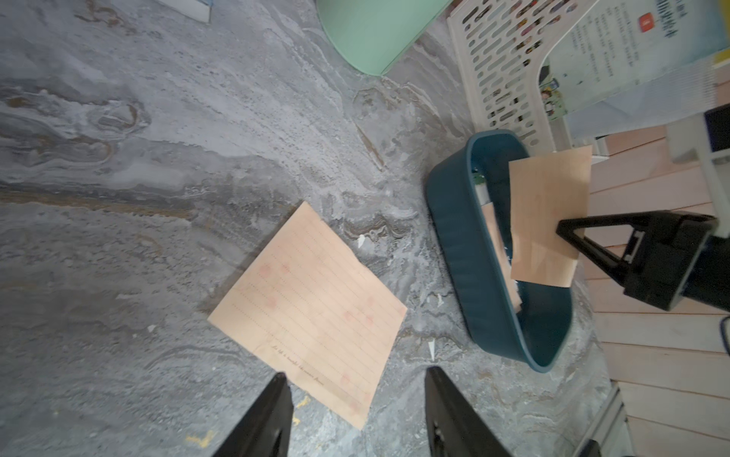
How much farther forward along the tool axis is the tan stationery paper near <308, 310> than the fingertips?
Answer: Approx. 8.7 centimetres.
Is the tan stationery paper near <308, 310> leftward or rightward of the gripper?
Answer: Left.
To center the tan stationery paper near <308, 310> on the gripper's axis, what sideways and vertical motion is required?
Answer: 3.8 centimetres left, 4.8 centimetres down.
